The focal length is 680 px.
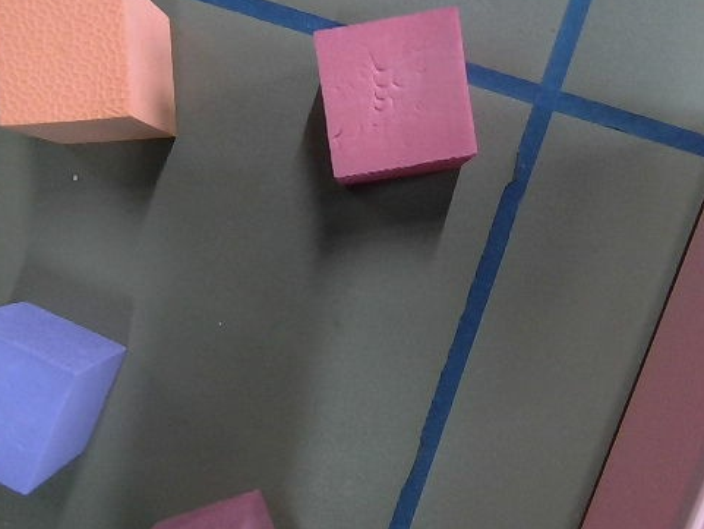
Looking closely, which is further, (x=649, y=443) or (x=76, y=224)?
(x=76, y=224)

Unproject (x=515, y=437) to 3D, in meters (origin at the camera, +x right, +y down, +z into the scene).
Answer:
(0.081, 0.086, 0.341)

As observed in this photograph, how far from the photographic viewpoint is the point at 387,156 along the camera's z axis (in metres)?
0.279

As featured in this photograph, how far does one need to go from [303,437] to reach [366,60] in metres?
0.188

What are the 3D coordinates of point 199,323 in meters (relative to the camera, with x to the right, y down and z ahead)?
(-0.078, 0.030, 0.345)

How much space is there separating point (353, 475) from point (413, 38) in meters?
0.213

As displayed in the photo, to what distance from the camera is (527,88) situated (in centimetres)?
33.0

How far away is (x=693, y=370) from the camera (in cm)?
28.0

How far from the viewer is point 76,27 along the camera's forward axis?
28.0 cm

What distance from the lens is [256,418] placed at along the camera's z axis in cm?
34.7

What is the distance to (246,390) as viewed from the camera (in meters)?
0.346

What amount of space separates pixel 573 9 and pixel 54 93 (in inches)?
9.53

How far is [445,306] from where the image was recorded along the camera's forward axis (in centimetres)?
33.8

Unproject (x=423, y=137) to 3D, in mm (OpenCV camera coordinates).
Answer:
(29, -52, 278)

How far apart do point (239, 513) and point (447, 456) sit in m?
0.106

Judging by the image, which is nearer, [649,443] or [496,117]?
[649,443]

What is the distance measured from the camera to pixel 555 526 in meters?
0.343

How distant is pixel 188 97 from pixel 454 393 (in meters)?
0.200

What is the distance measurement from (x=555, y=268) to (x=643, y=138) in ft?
0.247

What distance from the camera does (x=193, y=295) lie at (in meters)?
0.345
